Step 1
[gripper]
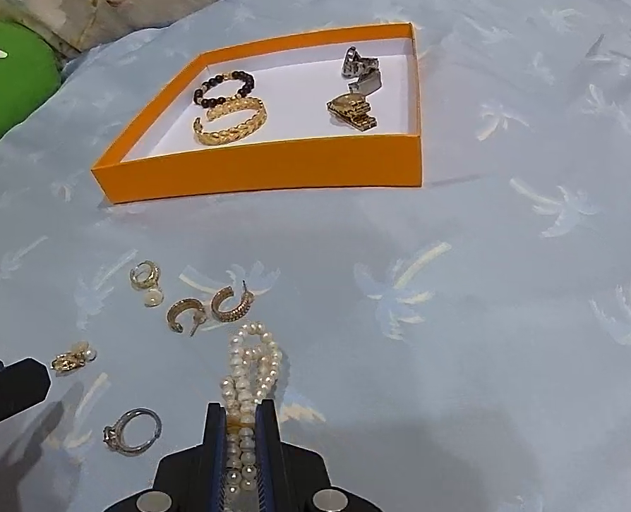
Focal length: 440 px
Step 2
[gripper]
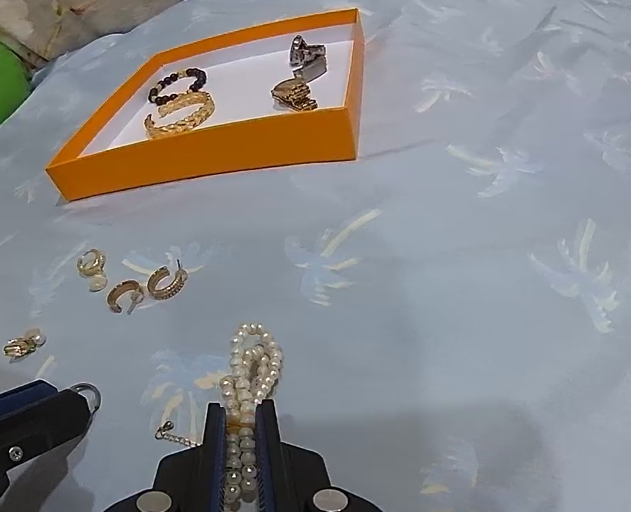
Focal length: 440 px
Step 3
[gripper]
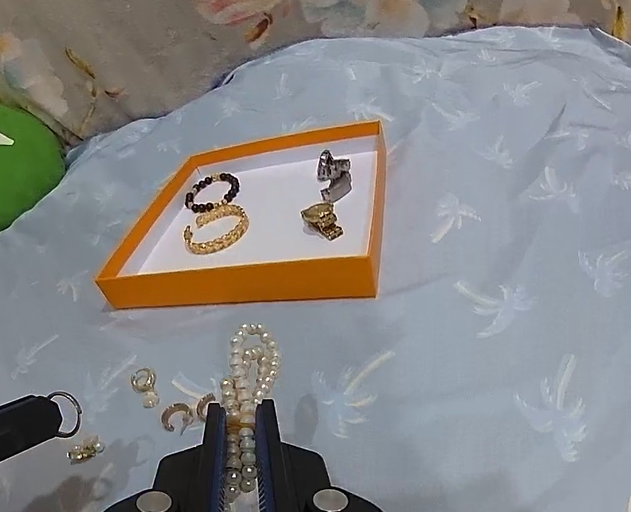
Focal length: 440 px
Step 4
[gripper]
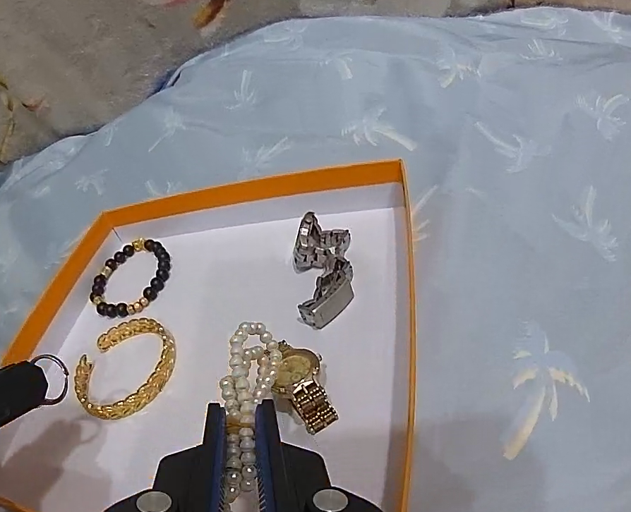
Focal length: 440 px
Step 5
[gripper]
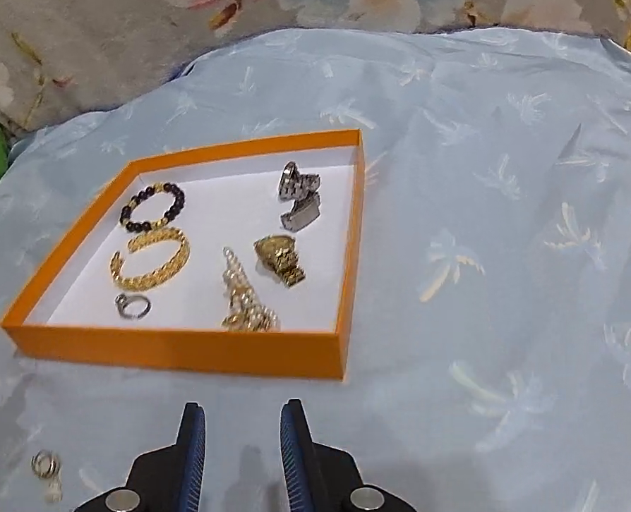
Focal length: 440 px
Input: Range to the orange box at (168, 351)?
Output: 7.8 in or so.
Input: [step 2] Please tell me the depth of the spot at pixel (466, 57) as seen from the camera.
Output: The spot at pixel (466, 57) sits about 11.9 in away.
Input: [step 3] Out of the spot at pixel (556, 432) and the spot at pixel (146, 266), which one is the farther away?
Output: Probably the spot at pixel (146, 266).
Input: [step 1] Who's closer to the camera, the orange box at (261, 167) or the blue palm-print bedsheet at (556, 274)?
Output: Closer: the blue palm-print bedsheet
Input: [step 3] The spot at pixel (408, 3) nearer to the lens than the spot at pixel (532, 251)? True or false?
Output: False
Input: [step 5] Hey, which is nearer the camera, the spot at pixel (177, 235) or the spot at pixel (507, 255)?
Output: Closer: the spot at pixel (507, 255)
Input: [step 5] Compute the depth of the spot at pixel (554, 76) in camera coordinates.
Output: Roughly 14.6 in.
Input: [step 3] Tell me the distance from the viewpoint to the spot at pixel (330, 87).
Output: Estimated at 20.0 in.
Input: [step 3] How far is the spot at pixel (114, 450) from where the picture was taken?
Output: Roughly 8.3 in from the viewpoint.
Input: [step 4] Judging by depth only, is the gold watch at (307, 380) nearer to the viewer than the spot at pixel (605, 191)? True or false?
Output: True
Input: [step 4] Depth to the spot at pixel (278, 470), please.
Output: I'd say 3.2 in.
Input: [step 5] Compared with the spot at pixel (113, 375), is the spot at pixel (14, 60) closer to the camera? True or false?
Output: False
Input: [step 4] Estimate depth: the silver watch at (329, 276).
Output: It's about 8.3 in away.
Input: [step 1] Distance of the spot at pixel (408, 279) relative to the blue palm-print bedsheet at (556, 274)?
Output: Around 2.7 in.
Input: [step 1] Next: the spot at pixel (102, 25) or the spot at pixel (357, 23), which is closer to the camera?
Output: The spot at pixel (357, 23).
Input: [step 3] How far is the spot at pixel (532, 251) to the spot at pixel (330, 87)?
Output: 13.3 in or so.
